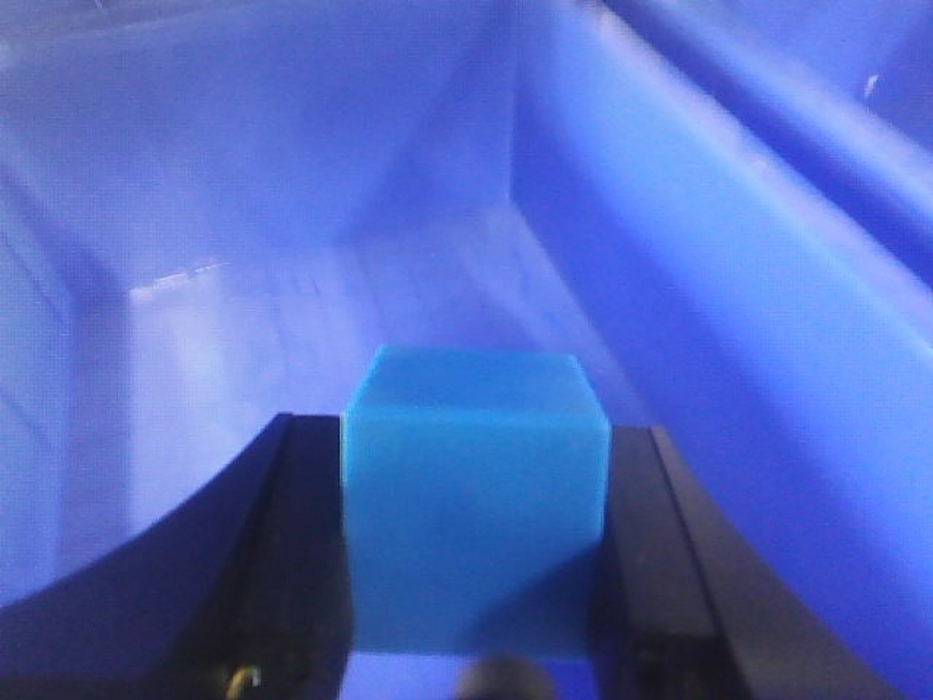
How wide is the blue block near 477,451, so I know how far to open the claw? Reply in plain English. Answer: Edge to edge, the blue block near 477,451 spans 0.032 m.
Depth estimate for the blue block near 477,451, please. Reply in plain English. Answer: The blue block near 477,451 is at a depth of 0.090 m.
